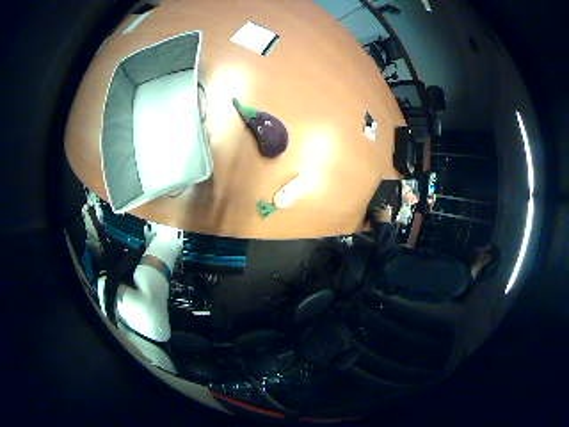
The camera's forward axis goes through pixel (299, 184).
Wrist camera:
Question: What's the depth of point <294, 105> in this frame in cm?
Answer: 46.1

Question: Distance from camera to point <253, 127>: does it exceed 80 cm?
Answer: Nope.

Question: Point <388, 127> is how far from the camera in cm?
Answer: 90.7

Question: Report the depth value at point <393, 132>. Measure in cm.
Answer: 97.9

Question: How far is point <358, 150> from where the picture was taken in cm?
Answer: 69.7

Question: Need the farther of point <262, 157> and point <392, 120> from the camera.
Answer: point <392, 120>

Question: Estimate the real-world distance between point <393, 132> and point <358, 150>. Measure in cm.
Answer: 65.8

